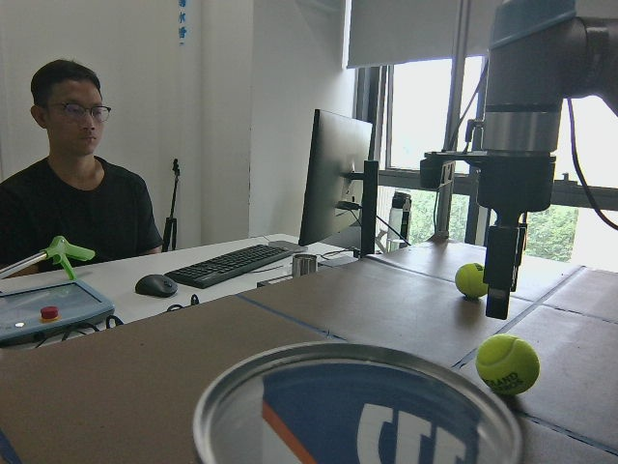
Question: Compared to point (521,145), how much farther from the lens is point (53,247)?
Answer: 0.662 m

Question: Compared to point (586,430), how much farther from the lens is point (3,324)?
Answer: 0.360 m

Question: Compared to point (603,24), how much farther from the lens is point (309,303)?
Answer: 0.367 m

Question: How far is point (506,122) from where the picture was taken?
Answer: 0.434 m

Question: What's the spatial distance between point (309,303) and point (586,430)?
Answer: 0.441 m

